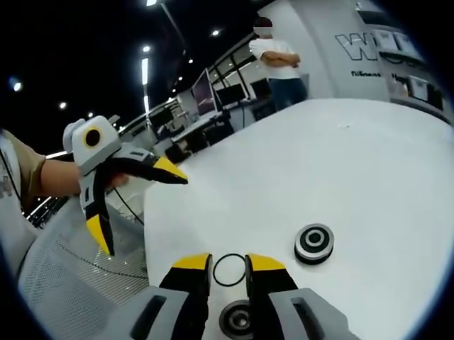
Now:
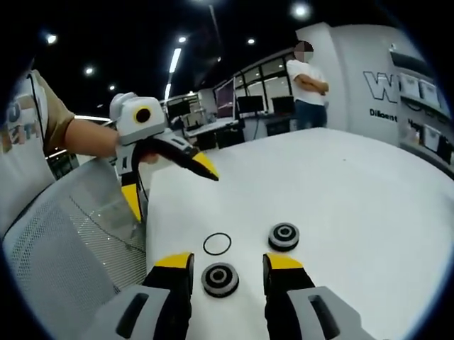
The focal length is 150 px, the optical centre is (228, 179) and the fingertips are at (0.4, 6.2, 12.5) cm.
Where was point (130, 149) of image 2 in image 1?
[91, 178]
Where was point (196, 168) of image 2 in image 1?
[162, 176]
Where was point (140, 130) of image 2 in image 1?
[96, 154]
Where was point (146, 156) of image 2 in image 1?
[114, 180]
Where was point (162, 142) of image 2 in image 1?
[122, 159]
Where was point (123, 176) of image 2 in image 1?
[86, 209]
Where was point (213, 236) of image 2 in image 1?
[224, 260]
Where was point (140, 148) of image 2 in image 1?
[103, 173]
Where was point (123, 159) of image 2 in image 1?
[85, 190]
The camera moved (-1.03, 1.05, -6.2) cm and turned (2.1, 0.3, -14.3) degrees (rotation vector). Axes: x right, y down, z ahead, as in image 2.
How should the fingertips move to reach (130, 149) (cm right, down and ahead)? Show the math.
Same point in image 1: (91, 178)
Lens distortion: too large to triangulate
Estimated depth ≈ 18.4 cm
Right of the camera ≈ -14.4 cm
Down from the camera ≈ -4.4 cm
From the fingertips = (right, down, depth) − fingertips = (-14.4, -4.4, 18.4) − (0.4, 6.2, 12.5) = (-14.8, -10.6, 5.9) cm
Between the fingers? no
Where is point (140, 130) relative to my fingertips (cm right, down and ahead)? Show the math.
Same point in image 1: (96, 154)
Lens distortion: too large to triangulate
Estimated depth ≈ 18.8 cm
Right of the camera ≈ -13.1 cm
Down from the camera ≈ -7.4 cm
From the fingertips = (right, down, depth) − fingertips = (-13.1, -7.4, 18.8) − (0.4, 6.2, 12.5) = (-13.5, -13.6, 6.3) cm
Between the fingers? no
